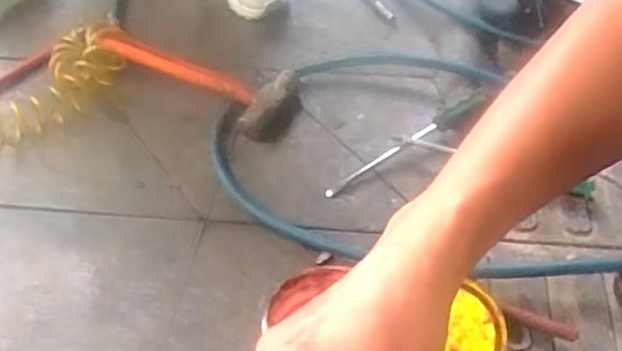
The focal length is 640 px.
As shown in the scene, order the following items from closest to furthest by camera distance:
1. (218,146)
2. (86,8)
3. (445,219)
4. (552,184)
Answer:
(445,219)
(552,184)
(218,146)
(86,8)

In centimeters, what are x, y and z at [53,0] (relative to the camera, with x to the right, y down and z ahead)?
(-46.0, -31.2, 113.1)

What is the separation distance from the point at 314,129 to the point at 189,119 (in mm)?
177

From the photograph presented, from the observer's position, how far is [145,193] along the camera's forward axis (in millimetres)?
851

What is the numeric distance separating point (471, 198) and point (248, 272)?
478mm

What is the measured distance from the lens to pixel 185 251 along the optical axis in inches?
30.76

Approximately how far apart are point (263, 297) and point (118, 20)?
58.3 cm

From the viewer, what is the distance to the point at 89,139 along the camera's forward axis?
3.002 feet

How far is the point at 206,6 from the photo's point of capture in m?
1.078

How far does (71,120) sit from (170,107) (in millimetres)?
147

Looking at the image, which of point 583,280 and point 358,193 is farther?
point 358,193

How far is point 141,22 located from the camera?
3.504 ft

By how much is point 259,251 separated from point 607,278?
0.384 m

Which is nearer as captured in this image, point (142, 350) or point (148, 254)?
point (142, 350)

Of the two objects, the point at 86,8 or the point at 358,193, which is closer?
the point at 358,193

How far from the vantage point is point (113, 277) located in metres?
0.771

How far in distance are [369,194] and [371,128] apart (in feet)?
0.400

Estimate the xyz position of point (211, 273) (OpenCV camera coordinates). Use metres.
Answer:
(-0.117, 0.115, 0.755)

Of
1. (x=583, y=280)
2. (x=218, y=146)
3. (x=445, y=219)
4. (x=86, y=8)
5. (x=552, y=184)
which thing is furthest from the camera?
(x=86, y=8)

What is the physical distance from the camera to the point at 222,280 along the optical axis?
0.749 metres

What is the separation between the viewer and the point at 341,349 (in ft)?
0.906

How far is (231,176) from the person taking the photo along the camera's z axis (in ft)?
2.782

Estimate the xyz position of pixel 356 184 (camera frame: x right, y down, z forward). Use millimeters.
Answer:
(58, 11, 819)
